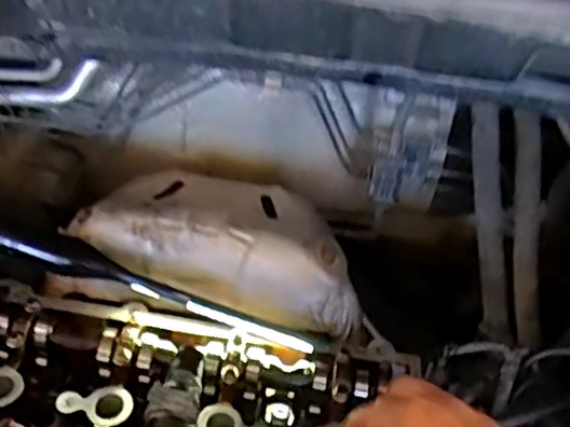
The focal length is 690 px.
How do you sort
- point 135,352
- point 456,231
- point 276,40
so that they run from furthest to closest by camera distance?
point 456,231 → point 135,352 → point 276,40

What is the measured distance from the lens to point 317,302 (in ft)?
2.07

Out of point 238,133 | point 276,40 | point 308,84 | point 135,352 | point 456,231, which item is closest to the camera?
point 276,40

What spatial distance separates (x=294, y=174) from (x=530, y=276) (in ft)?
0.95

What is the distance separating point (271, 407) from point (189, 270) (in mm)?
147

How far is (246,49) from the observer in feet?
1.77

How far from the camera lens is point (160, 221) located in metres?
0.64

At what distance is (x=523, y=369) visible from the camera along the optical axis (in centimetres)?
55.6

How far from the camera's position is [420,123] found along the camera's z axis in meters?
0.75

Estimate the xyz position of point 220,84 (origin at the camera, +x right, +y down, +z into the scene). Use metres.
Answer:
(-0.068, -0.136, 0.724)

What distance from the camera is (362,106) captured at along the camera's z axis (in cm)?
76.3

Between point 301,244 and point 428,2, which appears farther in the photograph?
point 301,244

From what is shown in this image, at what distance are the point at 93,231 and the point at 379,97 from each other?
346 mm

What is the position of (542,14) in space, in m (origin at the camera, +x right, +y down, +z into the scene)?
(0.144, -0.111, 0.390)

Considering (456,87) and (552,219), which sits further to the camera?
(552,219)

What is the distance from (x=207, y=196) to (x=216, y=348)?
0.532ft

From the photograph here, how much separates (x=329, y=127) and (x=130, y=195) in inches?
9.21

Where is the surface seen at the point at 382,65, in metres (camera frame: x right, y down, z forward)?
(0.075, -0.114, 0.533)

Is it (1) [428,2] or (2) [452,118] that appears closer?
(1) [428,2]

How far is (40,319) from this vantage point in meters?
0.62

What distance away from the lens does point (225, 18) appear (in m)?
0.51

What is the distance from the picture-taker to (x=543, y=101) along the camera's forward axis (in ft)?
1.77

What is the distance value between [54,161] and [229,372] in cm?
36.2
